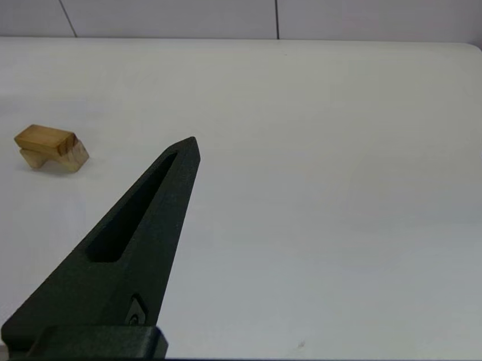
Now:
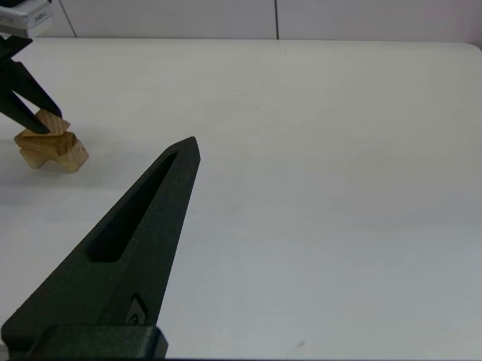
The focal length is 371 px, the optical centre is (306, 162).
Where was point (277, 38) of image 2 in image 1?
[277, 38]
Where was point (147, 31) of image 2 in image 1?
[147, 31]
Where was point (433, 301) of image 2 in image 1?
[433, 302]
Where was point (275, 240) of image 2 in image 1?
[275, 240]
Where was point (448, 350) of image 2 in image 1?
[447, 351]
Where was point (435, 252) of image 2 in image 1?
[435, 253]
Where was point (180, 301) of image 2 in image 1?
[180, 302]
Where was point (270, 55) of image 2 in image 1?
[270, 55]
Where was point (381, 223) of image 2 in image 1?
[381, 223]
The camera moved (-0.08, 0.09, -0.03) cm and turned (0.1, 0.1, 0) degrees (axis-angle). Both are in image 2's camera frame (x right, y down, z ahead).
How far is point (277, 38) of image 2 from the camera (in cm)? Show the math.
Same point in image 1: (277, 38)
Lens distortion: small
Without the rotation = (277, 38) rotated by (-0.1, -0.1, 0) degrees = (276, 39)
Disparity in x = 276 − 277 = -1 px, too small to triangulate
Estimated depth ≈ 68.7 cm
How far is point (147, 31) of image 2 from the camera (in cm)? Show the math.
Same point in image 1: (147, 31)
Lens distortion: small
Without the rotation = (147, 31) rotated by (-0.1, -0.1, 0) degrees = (146, 32)
Disparity in x = 146 − 147 = -1 px, too small to triangulate
Estimated depth ≈ 68.3 cm
